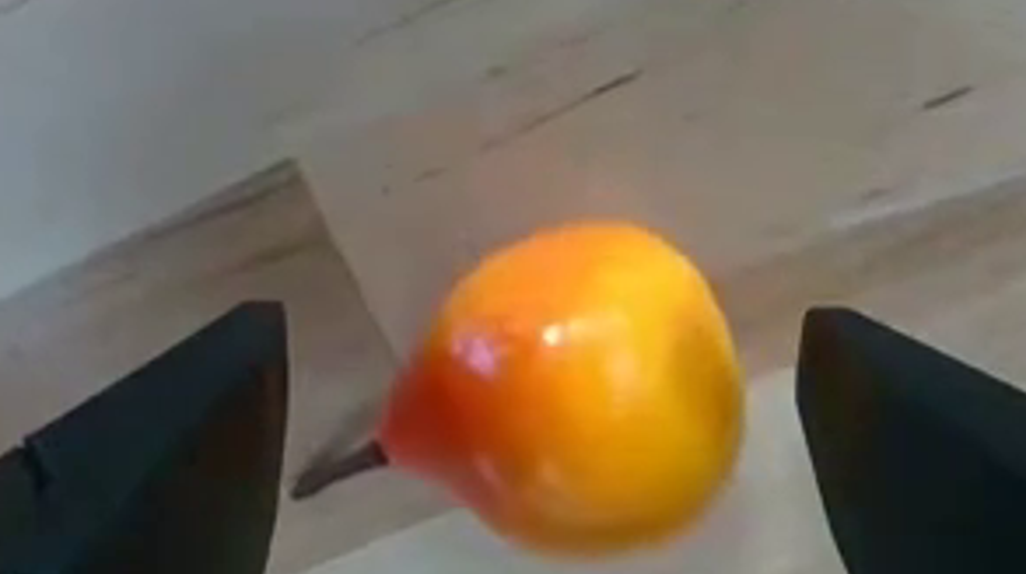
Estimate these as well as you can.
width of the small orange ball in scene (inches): 1.3
